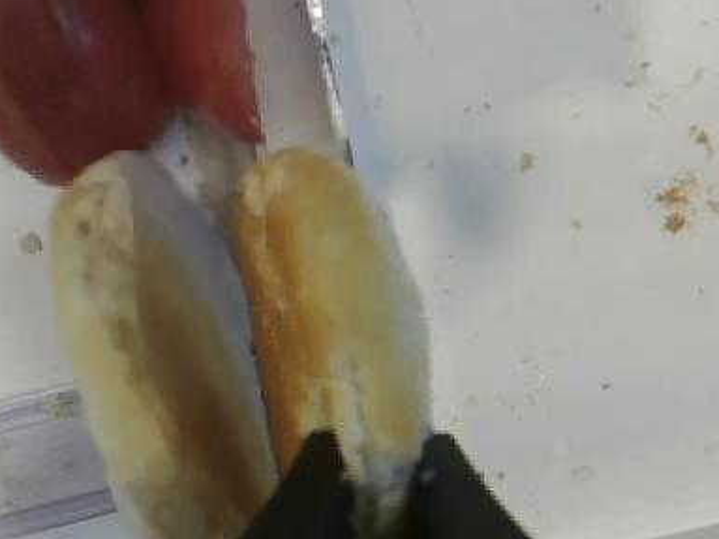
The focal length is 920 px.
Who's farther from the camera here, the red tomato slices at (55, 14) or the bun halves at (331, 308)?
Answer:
red tomato slices
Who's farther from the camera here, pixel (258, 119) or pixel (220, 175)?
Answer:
pixel (220, 175)
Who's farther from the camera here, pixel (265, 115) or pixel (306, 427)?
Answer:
pixel (265, 115)
